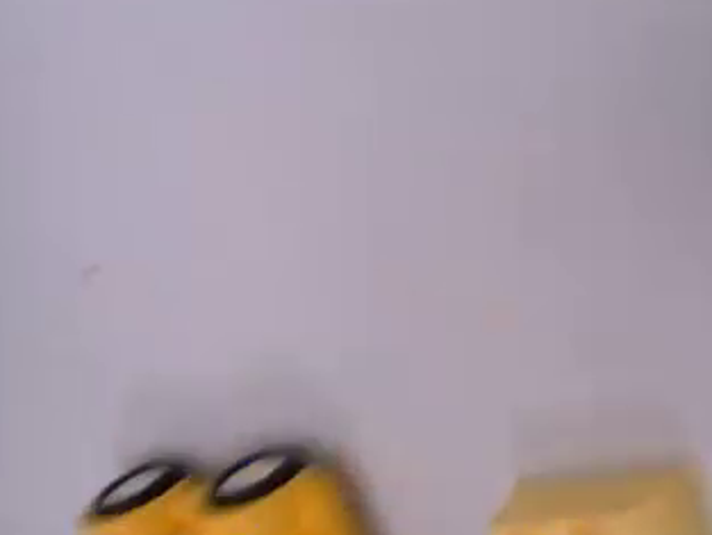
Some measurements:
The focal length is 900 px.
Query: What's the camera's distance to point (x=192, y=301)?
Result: 10.3 in or so.
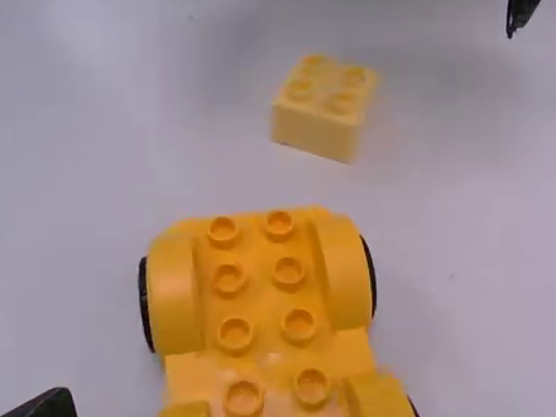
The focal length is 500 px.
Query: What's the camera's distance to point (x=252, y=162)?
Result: 7.4 in or so.
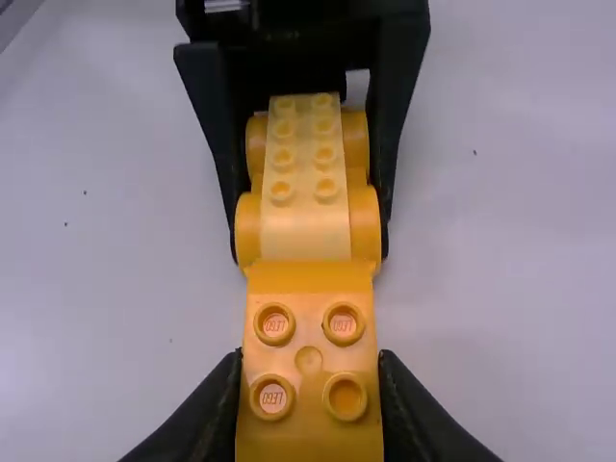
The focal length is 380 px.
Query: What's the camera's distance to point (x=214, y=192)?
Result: 7.6 in or so.
